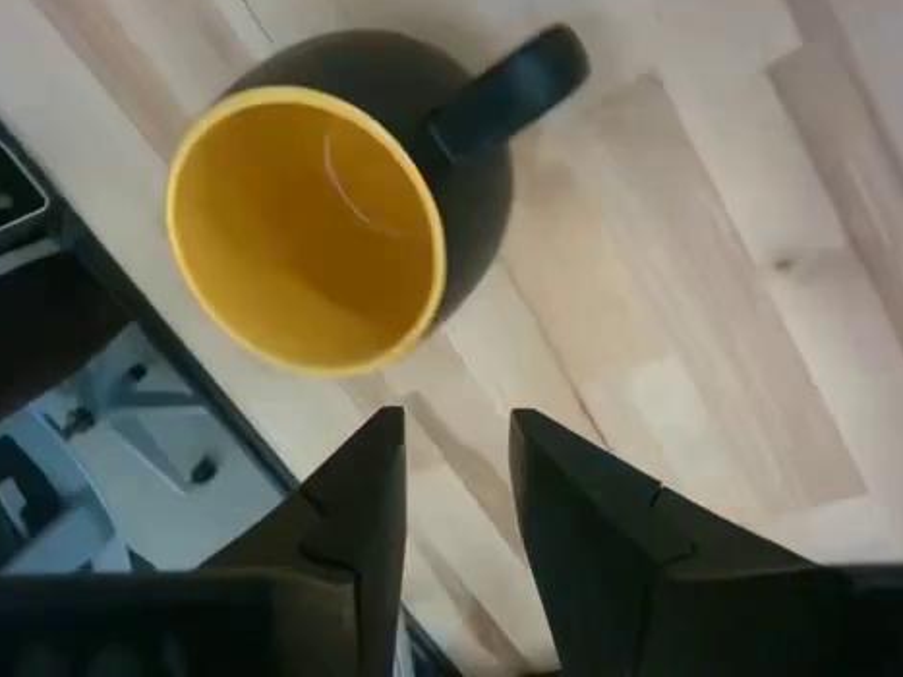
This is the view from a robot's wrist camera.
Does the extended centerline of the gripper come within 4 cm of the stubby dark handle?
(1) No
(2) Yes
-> (1) No
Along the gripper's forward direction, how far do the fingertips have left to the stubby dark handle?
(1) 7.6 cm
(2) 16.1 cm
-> (1) 7.6 cm
